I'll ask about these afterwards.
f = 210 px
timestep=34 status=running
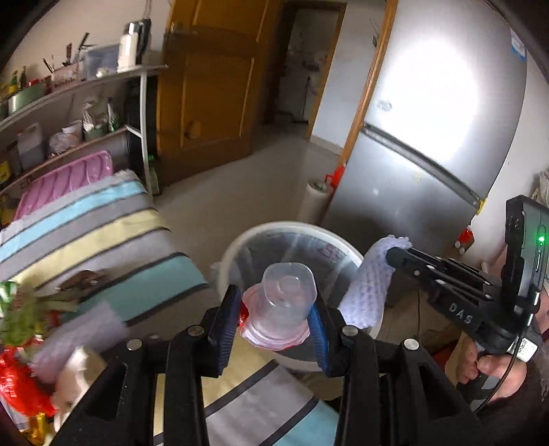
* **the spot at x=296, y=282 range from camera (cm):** 11.5
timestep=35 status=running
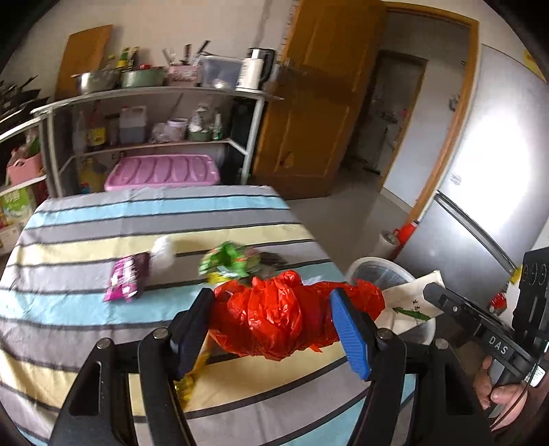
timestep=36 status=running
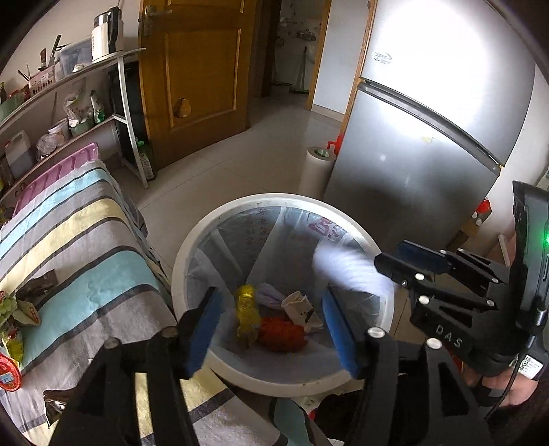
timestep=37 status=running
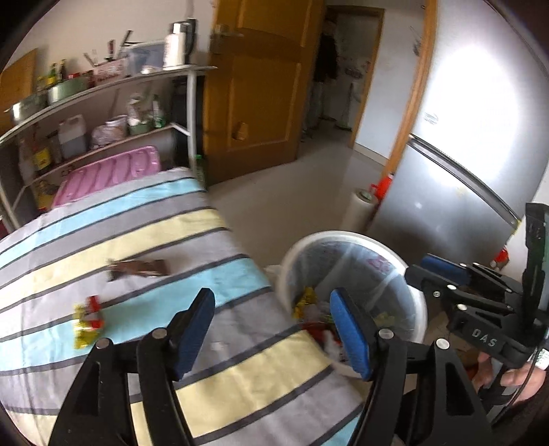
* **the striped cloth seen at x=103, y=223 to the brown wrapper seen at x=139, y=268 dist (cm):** 13.6
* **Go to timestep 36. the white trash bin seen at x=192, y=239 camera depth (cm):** 22.2
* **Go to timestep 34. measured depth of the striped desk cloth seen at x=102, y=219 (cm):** 23.1
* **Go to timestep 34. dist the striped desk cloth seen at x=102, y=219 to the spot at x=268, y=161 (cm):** 158.6
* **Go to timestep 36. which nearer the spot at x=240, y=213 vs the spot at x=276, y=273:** spot at x=240, y=213
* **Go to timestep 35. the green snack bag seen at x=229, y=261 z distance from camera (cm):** 22.6
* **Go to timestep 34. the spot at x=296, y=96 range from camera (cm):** 292.9
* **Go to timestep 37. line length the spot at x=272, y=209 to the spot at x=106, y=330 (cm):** 106.8
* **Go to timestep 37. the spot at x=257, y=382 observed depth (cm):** 14.4
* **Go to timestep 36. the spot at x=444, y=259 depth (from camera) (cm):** 14.0
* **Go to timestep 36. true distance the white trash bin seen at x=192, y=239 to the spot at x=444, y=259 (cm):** 25.4
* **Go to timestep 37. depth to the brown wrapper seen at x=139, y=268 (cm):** 19.2
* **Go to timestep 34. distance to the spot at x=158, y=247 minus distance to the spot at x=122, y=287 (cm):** 4.8
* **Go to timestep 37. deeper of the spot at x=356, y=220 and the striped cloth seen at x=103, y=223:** spot at x=356, y=220
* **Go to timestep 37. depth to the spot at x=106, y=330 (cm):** 14.5
